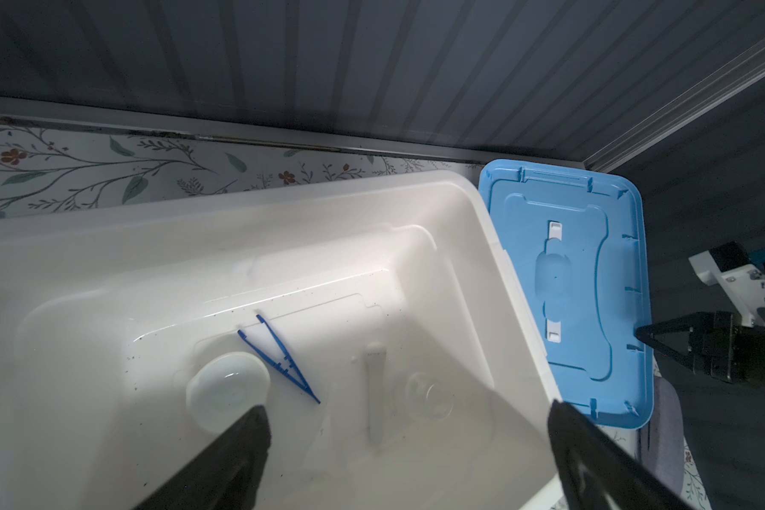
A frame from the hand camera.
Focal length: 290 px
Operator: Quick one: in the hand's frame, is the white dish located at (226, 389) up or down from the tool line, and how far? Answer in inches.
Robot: 5.1 inches down
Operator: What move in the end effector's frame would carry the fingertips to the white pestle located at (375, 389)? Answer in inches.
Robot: 1.4 inches to the left, 7.3 inches down and 6.7 inches forward
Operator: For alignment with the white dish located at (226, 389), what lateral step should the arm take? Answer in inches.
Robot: 6.5 inches to the left
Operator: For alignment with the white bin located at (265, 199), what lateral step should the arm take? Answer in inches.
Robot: 3.4 inches to the left
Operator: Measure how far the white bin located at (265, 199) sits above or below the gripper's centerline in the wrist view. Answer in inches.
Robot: 1.5 inches up
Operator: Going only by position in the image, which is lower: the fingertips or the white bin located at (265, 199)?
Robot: the fingertips
